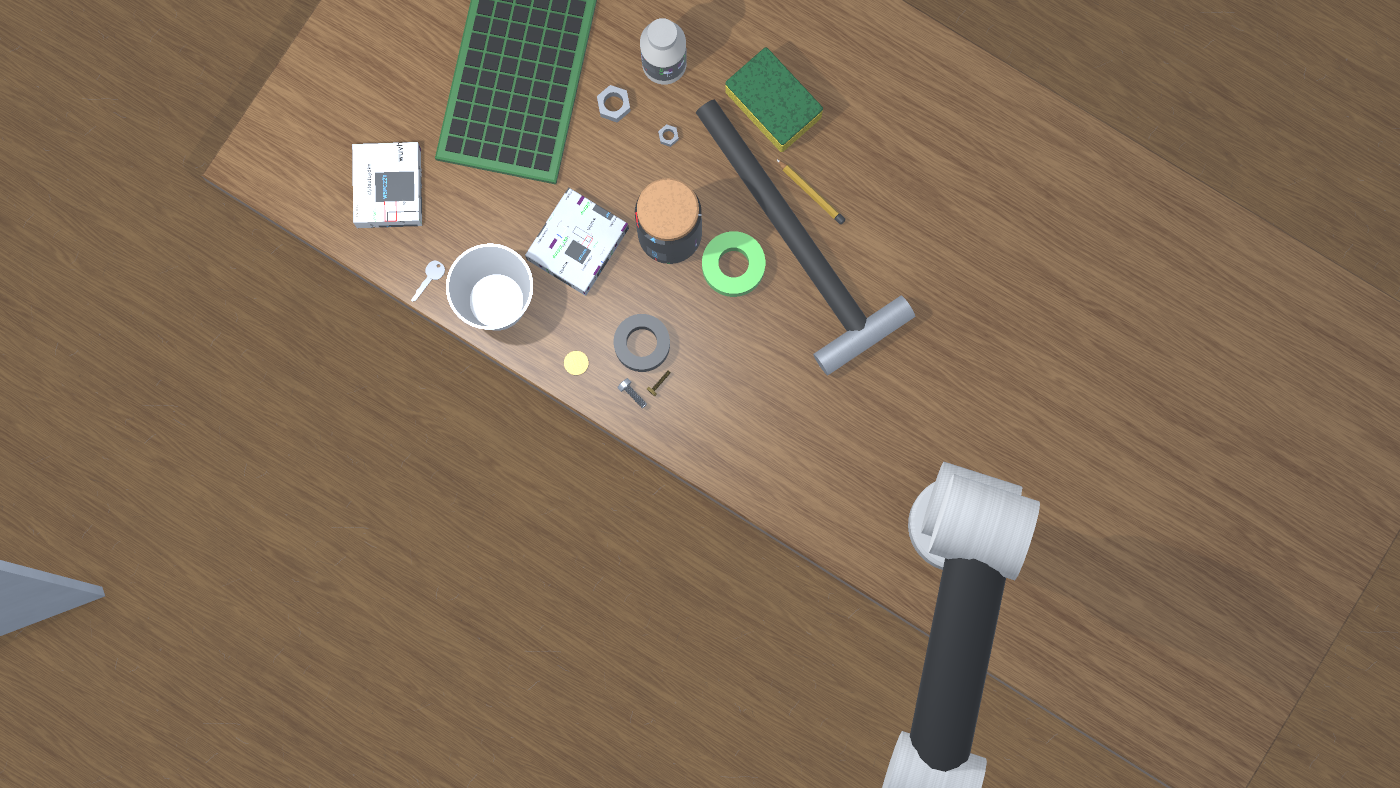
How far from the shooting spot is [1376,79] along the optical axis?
3533 mm

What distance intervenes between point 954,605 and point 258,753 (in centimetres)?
152.5

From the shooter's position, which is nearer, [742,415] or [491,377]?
[742,415]

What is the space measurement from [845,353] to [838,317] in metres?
0.041

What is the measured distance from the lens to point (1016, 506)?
2.147 meters

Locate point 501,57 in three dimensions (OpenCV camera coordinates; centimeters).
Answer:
(-20.9, -35.5, 262.3)

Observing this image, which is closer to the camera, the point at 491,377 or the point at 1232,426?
the point at 1232,426

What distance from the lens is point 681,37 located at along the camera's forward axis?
2.549 m

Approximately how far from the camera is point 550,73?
2617 mm

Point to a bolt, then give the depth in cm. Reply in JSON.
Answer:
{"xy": [631, 392], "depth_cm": 257.4}

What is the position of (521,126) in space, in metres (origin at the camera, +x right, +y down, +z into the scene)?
(-0.187, -0.281, 2.610)

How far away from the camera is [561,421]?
3.471m

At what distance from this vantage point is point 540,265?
2584 millimetres

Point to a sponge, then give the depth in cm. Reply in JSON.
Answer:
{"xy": [773, 99], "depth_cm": 259.0}

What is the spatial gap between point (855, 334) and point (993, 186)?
22.1 cm

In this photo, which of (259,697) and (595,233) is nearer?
(595,233)

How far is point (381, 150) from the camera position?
8.508ft

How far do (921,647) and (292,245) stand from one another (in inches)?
41.18

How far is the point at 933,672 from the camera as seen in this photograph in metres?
2.183
